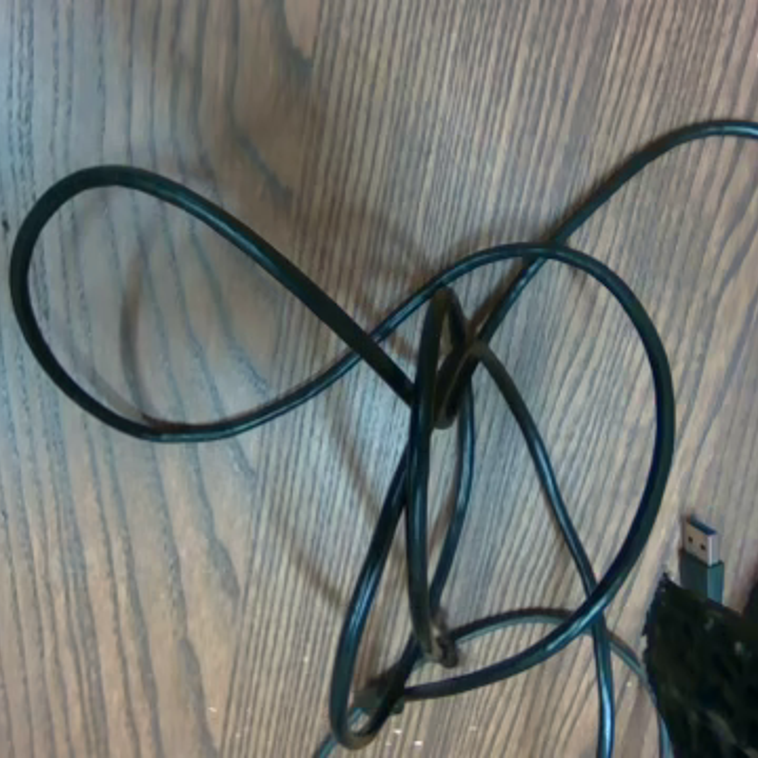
1. Tell me the gap between the fingertips and the small plug near [702, 561].
Options: 22.0 cm | 7.8 cm | 13.1 cm
22.0 cm
